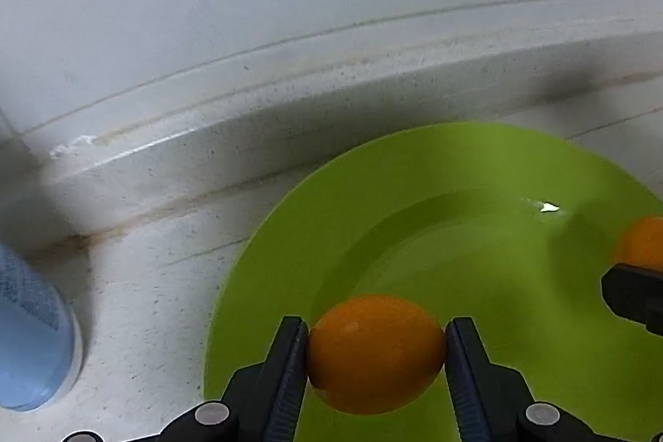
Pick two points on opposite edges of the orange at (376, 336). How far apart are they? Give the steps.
Actual size ≈ 3.0 cm
Opposite edges: (376, 295), (376, 413)
Size in the image = 413 - 295 = 118 px
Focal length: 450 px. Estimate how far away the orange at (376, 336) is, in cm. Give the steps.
Distance = focal length · actual size / size in the image = 450 · 3.0 / 118 = 11.4 cm
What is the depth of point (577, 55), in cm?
22.9
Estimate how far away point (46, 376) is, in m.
0.132
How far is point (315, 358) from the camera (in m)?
0.106
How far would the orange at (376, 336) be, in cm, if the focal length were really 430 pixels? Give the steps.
Distance = focal length · actual size / size in the image = 430 · 3.0 / 118 = 10.9 cm
